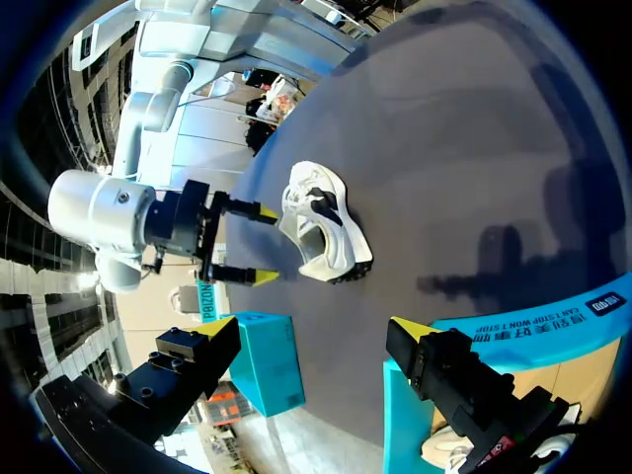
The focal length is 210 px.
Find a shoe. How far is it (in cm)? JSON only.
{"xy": [322, 223], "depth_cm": 34.3}
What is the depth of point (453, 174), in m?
0.241
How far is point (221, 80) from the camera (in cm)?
225.7
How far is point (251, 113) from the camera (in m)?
2.361
